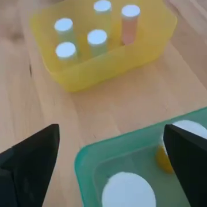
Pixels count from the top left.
> Robot self-check: advance 3 inches in gripper direction; still short of the green bin at pixel (103, 150)?
Yep
> how far should the hand go to the side and up or down to be in front of the green bin at pixel (103, 150)
[inches] Round it.
Left 0 inches; down 3 inches
